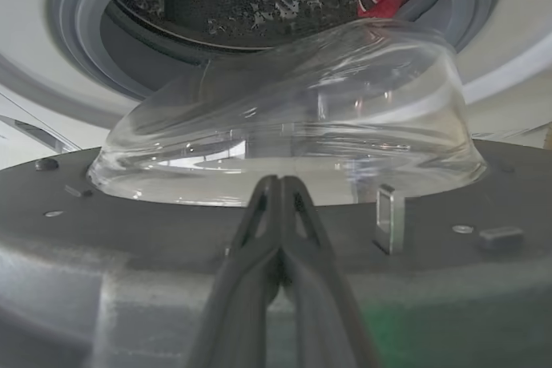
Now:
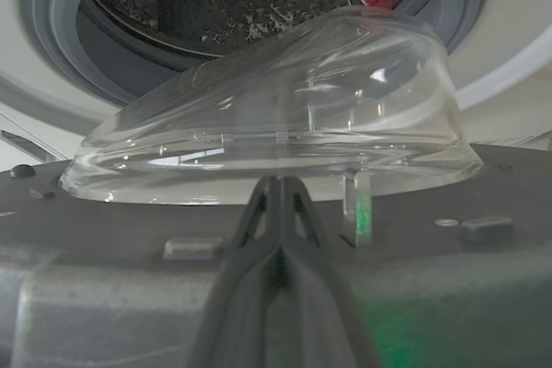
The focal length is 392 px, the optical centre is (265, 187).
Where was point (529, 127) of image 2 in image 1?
[526, 122]
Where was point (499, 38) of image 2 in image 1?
[505, 41]
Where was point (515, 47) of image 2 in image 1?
[520, 49]
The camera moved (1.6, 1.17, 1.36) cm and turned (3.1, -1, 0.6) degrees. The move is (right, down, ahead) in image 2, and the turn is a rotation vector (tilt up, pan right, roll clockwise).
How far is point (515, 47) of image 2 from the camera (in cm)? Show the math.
Match in image 1: (520, 49)
Lens distortion: small
With the camera's turn undone = (520, 49) rotated by (-3.1, 1, -0.6) degrees = (524, 68)
Parallax in y = 68 - 47 = 21 px
Pixels from centre = 68 - 187 = -119 px
Depth = (focal length * move down - pixels from centre * move ahead) / parallax = (392 * 1.17 - (-119) * 1.36) / 21 = (458.64 - (-161.84)) / 21 = 620.48 / 21 = 29.5 cm
